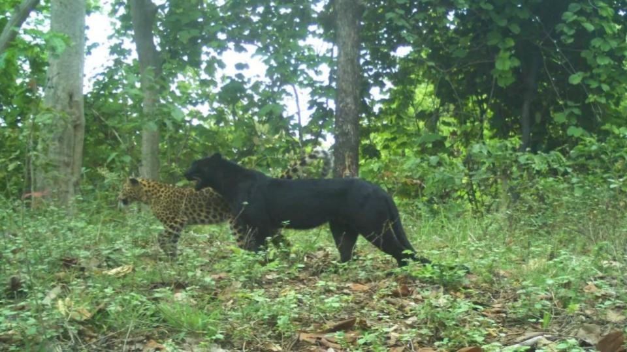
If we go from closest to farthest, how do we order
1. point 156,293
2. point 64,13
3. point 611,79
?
1. point 156,293
2. point 64,13
3. point 611,79

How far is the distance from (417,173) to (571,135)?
10.5ft

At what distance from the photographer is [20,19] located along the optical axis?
6406 mm

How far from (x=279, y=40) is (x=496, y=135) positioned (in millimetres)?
4752

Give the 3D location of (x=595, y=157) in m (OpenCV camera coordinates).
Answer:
(4.22, -0.28, 11.21)

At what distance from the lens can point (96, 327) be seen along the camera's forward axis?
4762 mm

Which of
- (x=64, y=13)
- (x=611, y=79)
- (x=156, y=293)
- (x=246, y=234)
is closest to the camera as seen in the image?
(x=156, y=293)

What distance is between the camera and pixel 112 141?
1302 centimetres

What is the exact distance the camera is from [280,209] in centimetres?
827

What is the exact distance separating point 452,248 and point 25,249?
4.70m

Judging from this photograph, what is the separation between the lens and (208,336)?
15.4 feet

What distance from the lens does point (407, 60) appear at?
14.2 metres

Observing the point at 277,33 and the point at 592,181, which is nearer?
the point at 592,181

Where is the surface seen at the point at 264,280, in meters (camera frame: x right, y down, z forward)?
(-0.41, 0.88, 6.32)

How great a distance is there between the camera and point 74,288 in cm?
497

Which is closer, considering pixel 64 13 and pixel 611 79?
pixel 64 13

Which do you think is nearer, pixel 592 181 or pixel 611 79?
pixel 592 181

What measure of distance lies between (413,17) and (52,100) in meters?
6.39

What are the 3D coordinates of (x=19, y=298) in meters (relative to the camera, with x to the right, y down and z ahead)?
(-2.03, 0.85, 5.20)

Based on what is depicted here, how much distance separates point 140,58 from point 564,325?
9.62m

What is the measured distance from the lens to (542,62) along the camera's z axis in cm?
1388

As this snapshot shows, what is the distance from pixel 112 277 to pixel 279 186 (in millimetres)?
3186

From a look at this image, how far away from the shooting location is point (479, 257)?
7.00 m
